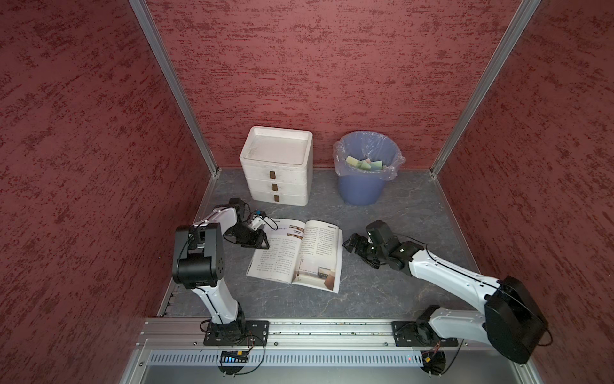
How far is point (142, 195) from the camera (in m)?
0.753
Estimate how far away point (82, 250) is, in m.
0.561
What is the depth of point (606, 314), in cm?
53.5
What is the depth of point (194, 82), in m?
0.912
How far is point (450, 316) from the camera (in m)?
0.591
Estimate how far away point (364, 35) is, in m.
0.780
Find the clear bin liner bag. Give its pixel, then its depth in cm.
(357, 145), 100.6 cm
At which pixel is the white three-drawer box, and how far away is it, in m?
(277, 164), 0.907 m
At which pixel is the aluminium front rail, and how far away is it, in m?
(290, 335), 0.767 m
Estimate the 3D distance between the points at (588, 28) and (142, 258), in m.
1.400
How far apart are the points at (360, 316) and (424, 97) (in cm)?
88.0
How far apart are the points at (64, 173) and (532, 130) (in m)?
1.262
